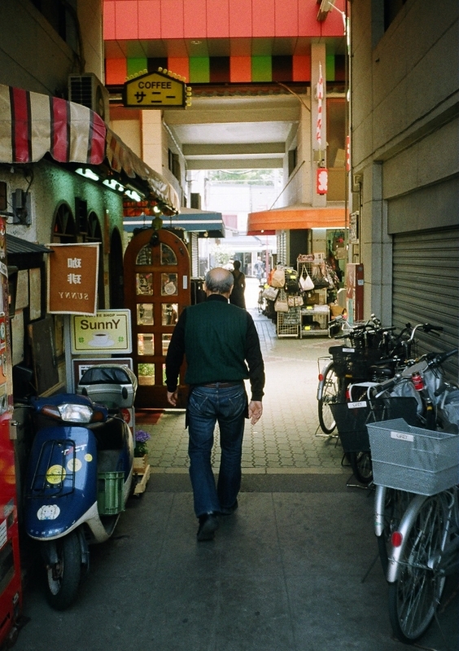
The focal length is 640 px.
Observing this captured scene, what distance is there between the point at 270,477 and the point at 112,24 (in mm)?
16022

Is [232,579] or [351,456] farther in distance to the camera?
[351,456]

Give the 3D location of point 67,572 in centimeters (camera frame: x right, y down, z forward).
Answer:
(-104, 159, 413)

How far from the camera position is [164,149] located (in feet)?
71.8

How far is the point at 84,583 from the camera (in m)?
4.50

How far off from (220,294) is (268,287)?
13.7m

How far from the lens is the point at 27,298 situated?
619cm

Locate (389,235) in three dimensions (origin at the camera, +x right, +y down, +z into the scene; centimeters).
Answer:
(238, -134, 955)

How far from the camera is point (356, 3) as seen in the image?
420 inches

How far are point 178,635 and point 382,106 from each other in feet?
24.6

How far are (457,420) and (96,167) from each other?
4.61 m

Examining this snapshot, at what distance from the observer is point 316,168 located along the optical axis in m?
20.6

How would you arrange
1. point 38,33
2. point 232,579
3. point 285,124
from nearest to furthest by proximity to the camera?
point 232,579, point 38,33, point 285,124

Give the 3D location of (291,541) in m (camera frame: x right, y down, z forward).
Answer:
(0.50, 1.75, 5.19)

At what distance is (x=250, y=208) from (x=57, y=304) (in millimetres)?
63114

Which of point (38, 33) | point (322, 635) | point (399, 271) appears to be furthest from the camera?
point (399, 271)

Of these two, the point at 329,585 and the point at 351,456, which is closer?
the point at 329,585

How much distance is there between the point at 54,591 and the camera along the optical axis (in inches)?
165

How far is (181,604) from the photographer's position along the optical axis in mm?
4242

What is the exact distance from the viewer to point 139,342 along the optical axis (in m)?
9.73

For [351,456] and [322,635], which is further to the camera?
[351,456]

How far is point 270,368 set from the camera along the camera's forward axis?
44.2ft

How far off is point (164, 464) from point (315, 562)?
275cm
